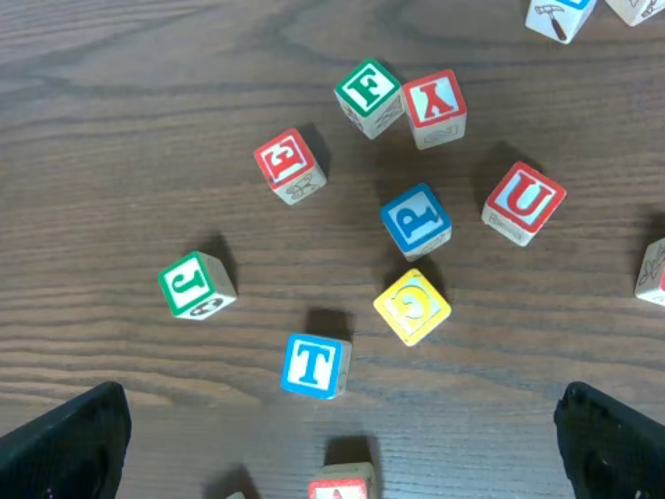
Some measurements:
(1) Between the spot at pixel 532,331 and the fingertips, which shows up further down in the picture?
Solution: The fingertips are further down in the picture.
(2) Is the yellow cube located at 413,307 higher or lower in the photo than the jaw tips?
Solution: In the photo, the yellow cube located at 413,307 appears higher than the jaw tips.
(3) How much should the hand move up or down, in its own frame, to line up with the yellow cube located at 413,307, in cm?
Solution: The up/down move of the end effector in its own frame that lines it up with the yellow cube located at 413,307 is 5.7 centimeters down.
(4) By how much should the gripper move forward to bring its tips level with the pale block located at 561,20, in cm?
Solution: 22.0 centimeters more.
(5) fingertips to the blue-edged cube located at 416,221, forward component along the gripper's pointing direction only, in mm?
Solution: 153 millimeters in the pointing direction.
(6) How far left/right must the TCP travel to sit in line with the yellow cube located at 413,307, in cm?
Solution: Just about 3.9 centimeters right.
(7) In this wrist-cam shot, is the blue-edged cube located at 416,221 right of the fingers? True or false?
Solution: True
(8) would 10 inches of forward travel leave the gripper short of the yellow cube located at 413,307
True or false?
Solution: False
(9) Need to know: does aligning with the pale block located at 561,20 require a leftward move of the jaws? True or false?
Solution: False
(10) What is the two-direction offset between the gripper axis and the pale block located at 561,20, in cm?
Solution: To center the pale block located at 561,20 on the tool axis, the gripper moves 12.9 centimeters right and 7.8 centimeters up.
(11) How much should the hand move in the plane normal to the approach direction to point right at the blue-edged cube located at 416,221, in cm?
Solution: The gripper should go 4.2 centimeters right and 2.0 centimeters down.
